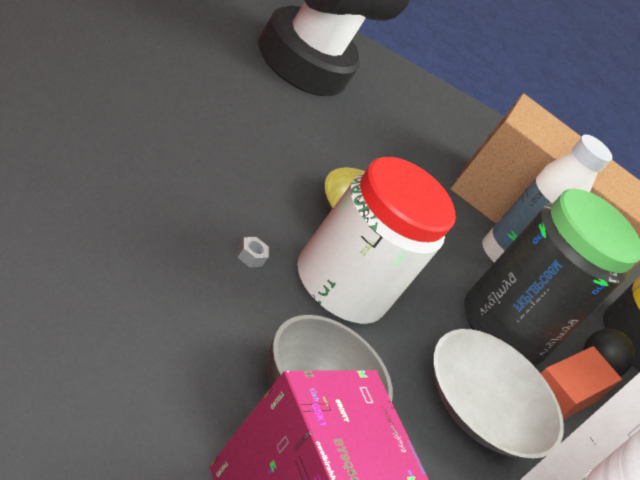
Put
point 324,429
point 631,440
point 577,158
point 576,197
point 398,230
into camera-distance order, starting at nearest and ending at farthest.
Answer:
point 631,440 < point 324,429 < point 398,230 < point 576,197 < point 577,158

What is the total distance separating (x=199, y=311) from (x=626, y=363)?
364mm

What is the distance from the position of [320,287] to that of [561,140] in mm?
320

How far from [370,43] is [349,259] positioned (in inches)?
16.88

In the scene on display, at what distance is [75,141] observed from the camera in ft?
2.381

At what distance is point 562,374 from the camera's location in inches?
30.67

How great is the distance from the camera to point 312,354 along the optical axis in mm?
680

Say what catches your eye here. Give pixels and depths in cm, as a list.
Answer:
- nut (252,252): 72.3 cm
- jar (554,274): 74.9 cm

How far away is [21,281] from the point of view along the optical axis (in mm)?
613

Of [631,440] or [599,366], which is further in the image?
[599,366]

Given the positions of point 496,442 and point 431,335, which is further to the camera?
point 431,335

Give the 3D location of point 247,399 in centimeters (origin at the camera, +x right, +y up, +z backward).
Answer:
(-4.4, -9.8, -63.9)

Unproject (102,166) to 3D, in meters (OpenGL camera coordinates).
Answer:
(-0.151, 0.051, -0.722)

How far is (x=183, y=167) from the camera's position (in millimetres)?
768

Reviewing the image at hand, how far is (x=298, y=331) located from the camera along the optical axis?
0.668 meters

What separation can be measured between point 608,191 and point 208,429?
459 mm

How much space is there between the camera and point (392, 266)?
69.8 centimetres

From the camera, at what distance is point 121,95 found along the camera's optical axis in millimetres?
791
